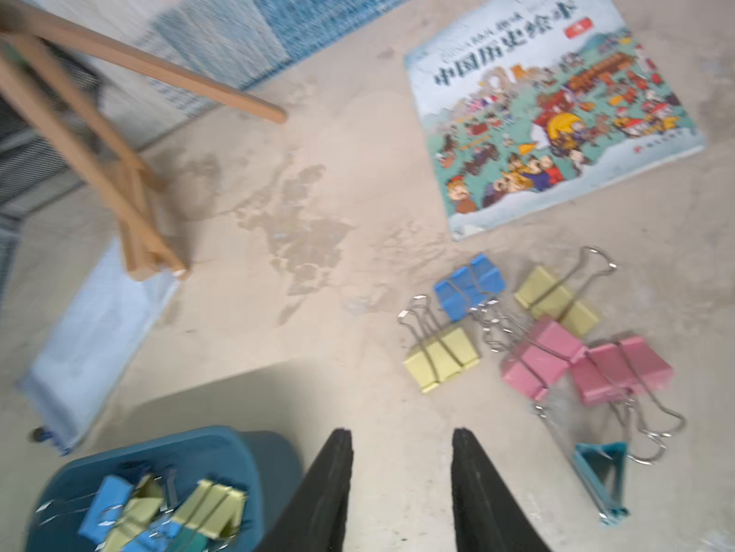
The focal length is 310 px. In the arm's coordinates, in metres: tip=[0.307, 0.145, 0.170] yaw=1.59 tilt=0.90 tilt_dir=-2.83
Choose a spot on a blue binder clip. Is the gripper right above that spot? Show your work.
Blue binder clip: at (475, 282)
Where the gripper would land: (474, 427)
Offset right in the image ≈ 0.012 m
Offset up in the image ≈ 0.097 m
Image right, in the arm's axes = (cos(yaw), sin(yaw)) = (cos(1.59), sin(1.59)) = (-0.019, 1.000)
Image up, in the arm's axes = (-sin(yaw), cos(yaw)) = (-1.000, -0.019)
Move = offset right · image right + offset up · image up = 0.012 · (-0.019, 1.000) + 0.097 · (-1.000, -0.019) = (-0.097, 0.010) m
New position = tip + move = (0.307, 0.145) + (-0.097, 0.010) = (0.210, 0.155) m
Distance to move = √((-0.097)² + 0.010²) = 0.098 m
Lined up (within 0.02 m)? 0.098 ≥ 0.02, so no
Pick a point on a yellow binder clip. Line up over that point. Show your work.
Yellow binder clip: at (444, 353)
Where the gripper would land: (474, 427)
Offset right in the image ≈ -0.016 m
Offset up in the image ≈ 0.048 m
Image right, in the arm's axes = (cos(yaw), sin(yaw)) = (cos(1.59), sin(1.59)) = (-0.019, 1.000)
Image up, in the arm's axes = (-sin(yaw), cos(yaw)) = (-1.000, -0.019)
Move = offset right · image right + offset up · image up = -0.016 · (-0.019, 1.000) + 0.048 · (-1.000, -0.019) = (-0.048, -0.017) m
New position = tip + move = (0.307, 0.145) + (-0.048, -0.017) = (0.259, 0.128) m
Distance to move = √((-0.048)² + (-0.017)²) = 0.051 m
Lined up before moving (within 0.02 m)? 0.051 ≥ 0.02, so no
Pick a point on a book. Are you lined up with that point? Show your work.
Book: at (551, 112)
Where the gripper would land: (474, 427)
Offset right in the image ≈ 0.091 m
Offset up in the image ≈ 0.240 m
Image right, in the arm's axes = (cos(yaw), sin(yaw)) = (cos(1.59), sin(1.59)) = (-0.019, 1.000)
Image up, in the arm's axes = (-sin(yaw), cos(yaw)) = (-1.000, -0.019)
Move = offset right · image right + offset up · image up = 0.091 · (-0.019, 1.000) + 0.240 · (-1.000, -0.019) = (-0.242, 0.086) m
New position = tip + move = (0.307, 0.145) + (-0.242, 0.086) = (0.065, 0.231) m
Distance to move = √((-0.242)² + 0.086²) = 0.257 m
Lined up (within 0.02 m)? 0.257 ≥ 0.02, so no
